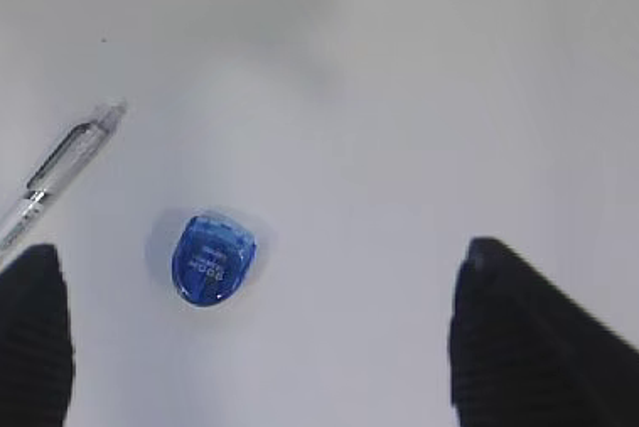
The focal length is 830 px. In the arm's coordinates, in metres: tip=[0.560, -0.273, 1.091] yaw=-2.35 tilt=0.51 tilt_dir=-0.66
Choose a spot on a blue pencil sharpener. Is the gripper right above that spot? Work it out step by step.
Blue pencil sharpener: at (216, 248)
Spot straight below the gripper: (283, 187)
Error right in the image ≈ -0.033 m
Error up in the image ≈ -0.028 m
Image right, in the arm's axes = (cos(yaw), sin(yaw)) = (cos(-2.35), sin(-2.35)) = (-0.703, -0.711)
Image up, in the arm's axes = (-sin(yaw), cos(yaw)) = (0.711, -0.703)
Move = error right · image right + error up · image up = -0.033 · (-0.703, -0.711) + (-0.028) · (0.711, -0.703) = (0.003, 0.043) m
Goal = tip + move = (0.560, -0.273) + (0.003, 0.043) = (0.563, -0.230) m
Distance to move = √(0.003² + 0.043²) = 0.043 m
Lined up (within 0.02 m)? 0.043 ≥ 0.02, so no
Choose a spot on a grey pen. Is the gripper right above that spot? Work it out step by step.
Grey pen: at (81, 144)
Spot straight below the gripper: (283, 187)
Error right in the image ≈ -0.103 m
Error up in the image ≈ 0.023 m
Image right, in the arm's axes = (cos(yaw), sin(yaw)) = (cos(-2.35), sin(-2.35)) = (-0.703, -0.711)
Image up, in the arm's axes = (-sin(yaw), cos(yaw)) = (0.711, -0.703)
Move = error right · image right + error up · image up = -0.103 · (-0.703, -0.711) + 0.023 · (0.711, -0.703) = (0.089, 0.057) m
Goal = tip + move = (0.560, -0.273) + (0.089, 0.057) = (0.649, -0.216) m
Distance to move = √(0.089² + 0.057²) = 0.106 m
Lined up (within 0.02 m)? 0.106 ≥ 0.02, so no
